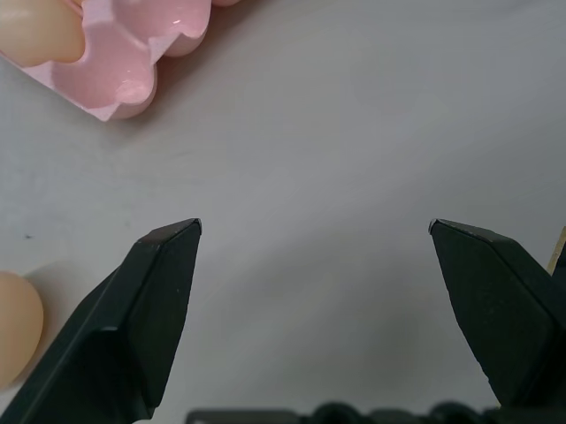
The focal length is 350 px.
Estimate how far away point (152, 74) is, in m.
0.166
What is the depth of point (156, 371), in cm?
6.8
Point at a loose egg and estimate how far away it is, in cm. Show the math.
Position in the image: (18, 322)
Opposite edges: (22, 277), (22, 372)
Span in the image = 372 - 277 = 95 px
Real span ≈ 3.8 cm
Depth = focal length · real span / span in the image = 350 · 3.8 / 95 = 14.0 cm
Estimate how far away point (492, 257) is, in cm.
7.5
